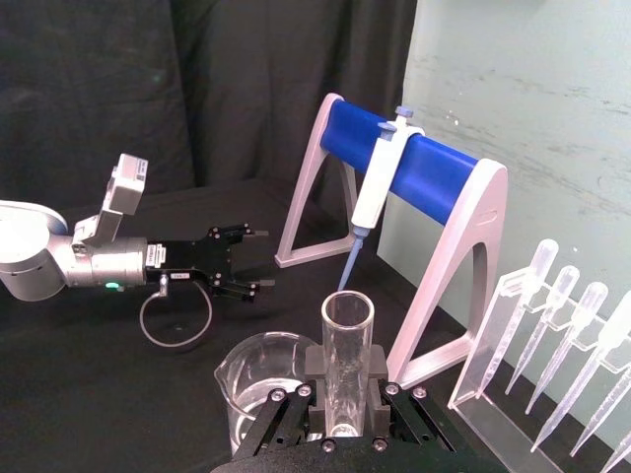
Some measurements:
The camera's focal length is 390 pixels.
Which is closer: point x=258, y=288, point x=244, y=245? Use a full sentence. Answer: Of point x=244, y=245 and point x=258, y=288, the one nearer the lens is point x=258, y=288.
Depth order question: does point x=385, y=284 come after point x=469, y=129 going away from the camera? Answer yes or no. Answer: No
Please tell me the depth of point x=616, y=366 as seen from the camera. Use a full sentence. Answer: In this image, the depth of point x=616, y=366 is roughly 0.281 m.
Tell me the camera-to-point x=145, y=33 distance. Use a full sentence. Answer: Point x=145, y=33 sits 0.680 m from the camera.
